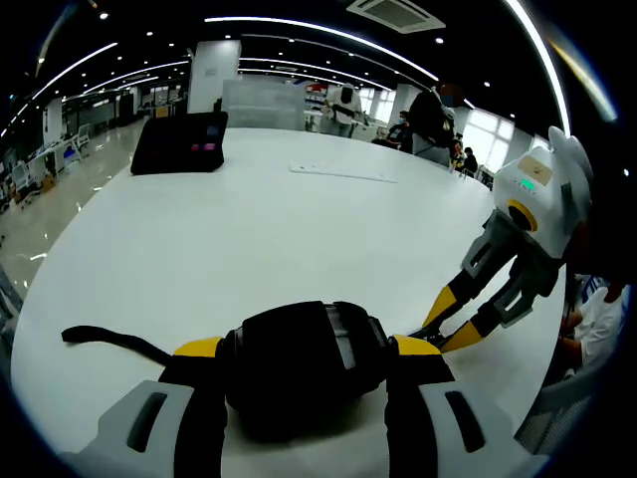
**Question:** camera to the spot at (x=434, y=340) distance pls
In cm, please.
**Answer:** 16.2

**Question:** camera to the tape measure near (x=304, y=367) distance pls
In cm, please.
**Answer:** 6.6

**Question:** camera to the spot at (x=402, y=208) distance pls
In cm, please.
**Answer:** 41.2

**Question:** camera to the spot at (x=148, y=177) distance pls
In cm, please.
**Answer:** 33.7

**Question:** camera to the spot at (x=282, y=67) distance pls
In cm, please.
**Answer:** 465.0

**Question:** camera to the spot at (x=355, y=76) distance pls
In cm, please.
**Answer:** 485.2

